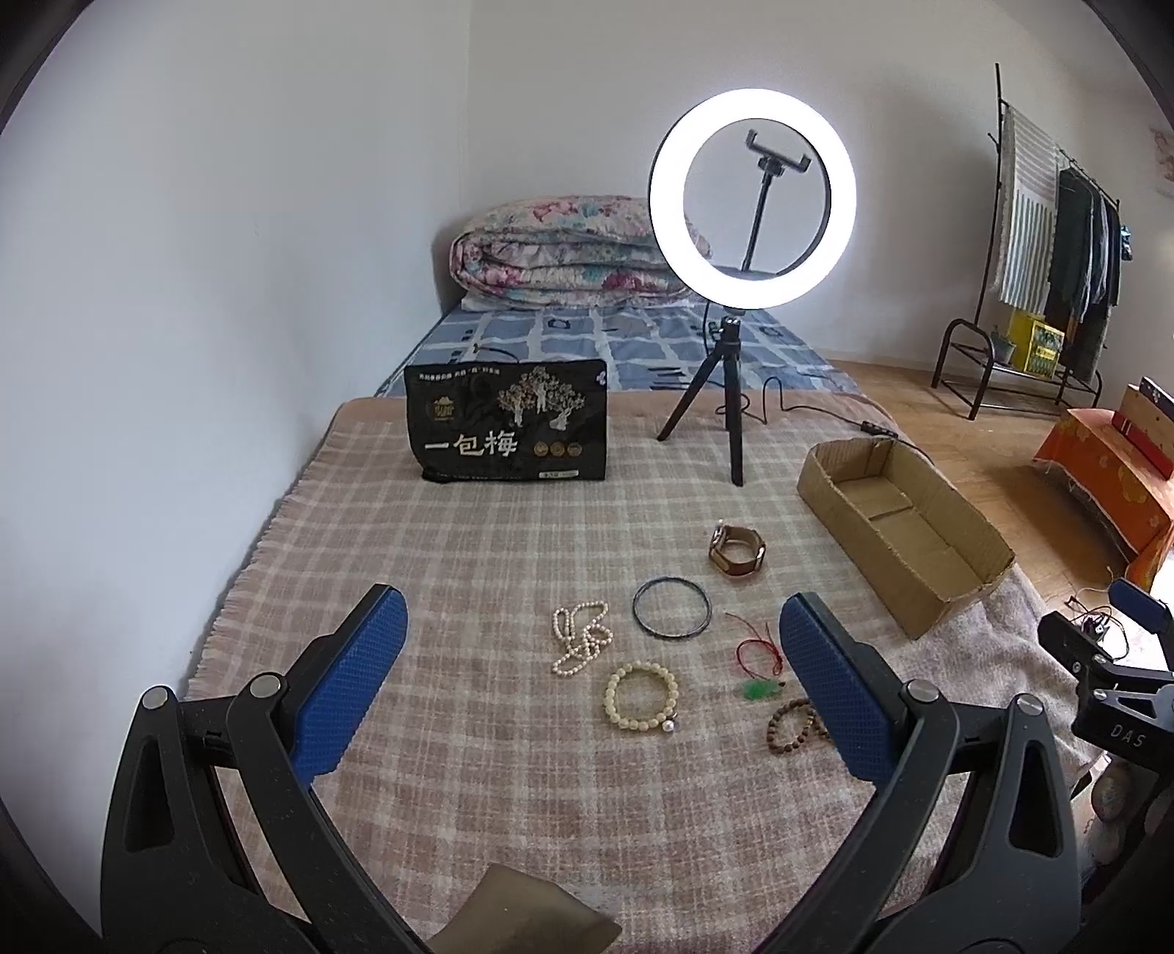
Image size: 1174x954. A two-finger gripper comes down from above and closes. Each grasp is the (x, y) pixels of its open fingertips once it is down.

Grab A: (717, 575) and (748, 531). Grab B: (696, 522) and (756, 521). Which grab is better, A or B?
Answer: A

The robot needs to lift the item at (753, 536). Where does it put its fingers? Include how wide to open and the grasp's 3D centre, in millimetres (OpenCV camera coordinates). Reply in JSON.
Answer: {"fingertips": [[701, 542], [771, 564]], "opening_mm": 78, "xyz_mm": [151, 93, 439]}

